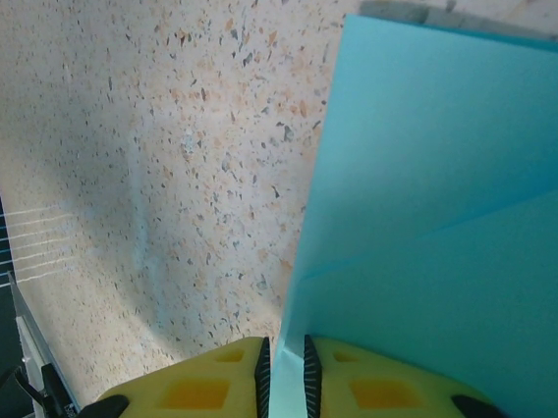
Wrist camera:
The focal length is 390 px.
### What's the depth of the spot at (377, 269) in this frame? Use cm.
8 cm.

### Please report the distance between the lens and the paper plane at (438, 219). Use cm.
7 cm.

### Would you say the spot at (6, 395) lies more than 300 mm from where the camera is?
Yep.

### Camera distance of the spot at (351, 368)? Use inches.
3 in.

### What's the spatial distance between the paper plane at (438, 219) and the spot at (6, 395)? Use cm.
78 cm.

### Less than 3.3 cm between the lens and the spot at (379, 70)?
Nope.

